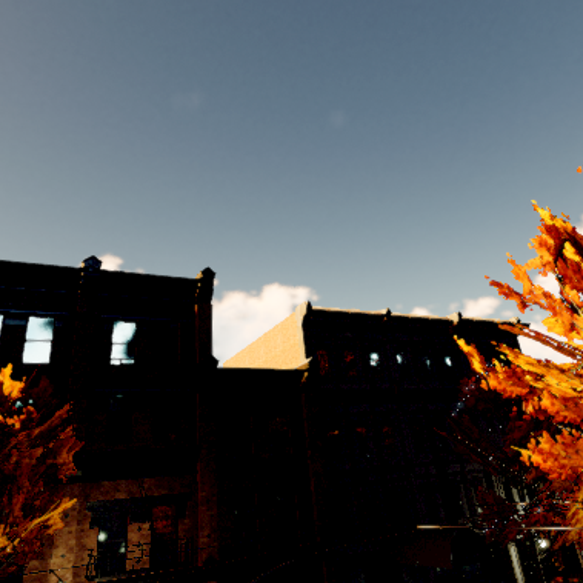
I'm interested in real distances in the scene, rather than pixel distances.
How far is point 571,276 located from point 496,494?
831 inches

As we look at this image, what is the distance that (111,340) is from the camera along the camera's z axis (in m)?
20.5

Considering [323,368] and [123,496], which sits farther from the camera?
[323,368]

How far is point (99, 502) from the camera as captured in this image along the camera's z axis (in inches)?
716

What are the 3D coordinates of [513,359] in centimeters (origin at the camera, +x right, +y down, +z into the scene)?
(420, 121, 971)

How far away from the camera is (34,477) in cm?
1498

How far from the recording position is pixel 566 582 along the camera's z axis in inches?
1064

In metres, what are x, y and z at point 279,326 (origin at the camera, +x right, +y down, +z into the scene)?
(-0.74, 1.77, 27.84)

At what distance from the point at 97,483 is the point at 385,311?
637 inches

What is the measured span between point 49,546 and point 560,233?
709 inches

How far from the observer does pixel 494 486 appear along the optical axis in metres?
27.0

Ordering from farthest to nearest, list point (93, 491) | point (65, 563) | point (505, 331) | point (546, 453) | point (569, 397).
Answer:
1. point (505, 331)
2. point (93, 491)
3. point (65, 563)
4. point (569, 397)
5. point (546, 453)

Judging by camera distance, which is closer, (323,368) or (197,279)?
(197,279)

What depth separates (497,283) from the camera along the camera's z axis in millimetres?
10424

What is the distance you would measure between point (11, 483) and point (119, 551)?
20.3 ft

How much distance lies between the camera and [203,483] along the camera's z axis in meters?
20.0

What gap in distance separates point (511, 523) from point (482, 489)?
4.36 meters

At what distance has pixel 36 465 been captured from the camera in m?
15.0

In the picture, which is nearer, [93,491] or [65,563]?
[65,563]

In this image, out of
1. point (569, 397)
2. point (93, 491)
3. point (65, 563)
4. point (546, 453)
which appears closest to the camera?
point (546, 453)

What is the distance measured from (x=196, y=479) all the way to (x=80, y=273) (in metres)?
9.44

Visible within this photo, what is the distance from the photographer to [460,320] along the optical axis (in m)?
29.5

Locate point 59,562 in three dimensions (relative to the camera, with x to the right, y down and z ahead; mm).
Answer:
(-7605, 8647, 17096)
